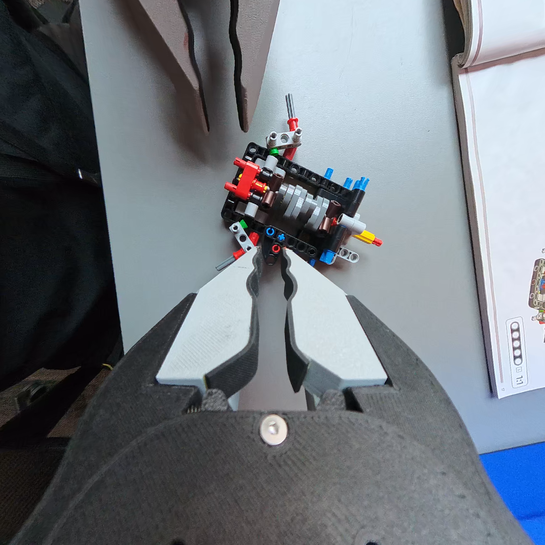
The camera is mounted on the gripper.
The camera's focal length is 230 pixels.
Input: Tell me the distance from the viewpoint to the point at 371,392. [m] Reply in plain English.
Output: Roughly 0.061 metres.
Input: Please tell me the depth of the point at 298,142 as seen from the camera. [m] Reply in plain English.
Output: Roughly 0.153 metres from the viewpoint.
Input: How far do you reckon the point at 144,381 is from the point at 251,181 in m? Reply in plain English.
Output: Around 0.121 metres, point to point.
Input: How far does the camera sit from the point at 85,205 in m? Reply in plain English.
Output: It's about 0.186 metres away.
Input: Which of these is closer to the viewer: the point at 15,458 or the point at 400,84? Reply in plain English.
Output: It's the point at 400,84.
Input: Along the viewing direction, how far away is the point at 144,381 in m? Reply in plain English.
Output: 0.063 metres from the camera.
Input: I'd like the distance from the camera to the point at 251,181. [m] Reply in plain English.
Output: I'd estimate 0.144 metres.
